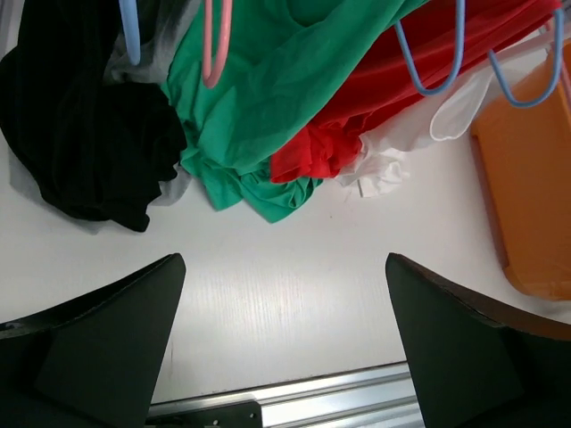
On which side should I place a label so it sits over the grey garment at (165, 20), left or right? left
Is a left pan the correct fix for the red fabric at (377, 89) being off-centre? no
